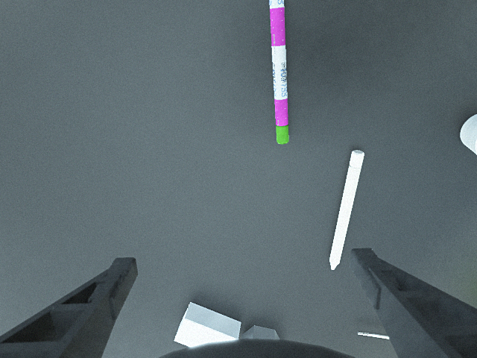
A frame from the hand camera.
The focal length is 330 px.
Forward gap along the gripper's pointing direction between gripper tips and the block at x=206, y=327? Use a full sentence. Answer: The forward distance from the fingertips along the gripper's pointing direction to the block at x=206, y=327 is 5.6in.
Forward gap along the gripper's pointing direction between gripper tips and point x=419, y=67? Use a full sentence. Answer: The forward distance from the fingertips along the gripper's pointing direction to point x=419, y=67 is 3.9in.
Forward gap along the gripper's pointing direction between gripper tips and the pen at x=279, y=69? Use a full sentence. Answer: The forward distance from the fingertips along the gripper's pointing direction to the pen at x=279, y=69 is 4.1in.
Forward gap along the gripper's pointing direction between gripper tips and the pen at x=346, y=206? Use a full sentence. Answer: The forward distance from the fingertips along the gripper's pointing direction to the pen at x=346, y=206 is 4.4in.
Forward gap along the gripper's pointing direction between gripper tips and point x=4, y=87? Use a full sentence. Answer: The forward distance from the fingertips along the gripper's pointing direction to point x=4, y=87 is 6.0in.
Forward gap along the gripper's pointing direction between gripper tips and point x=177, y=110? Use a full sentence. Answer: The forward distance from the fingertips along the gripper's pointing direction to point x=177, y=110 is 5.1in.
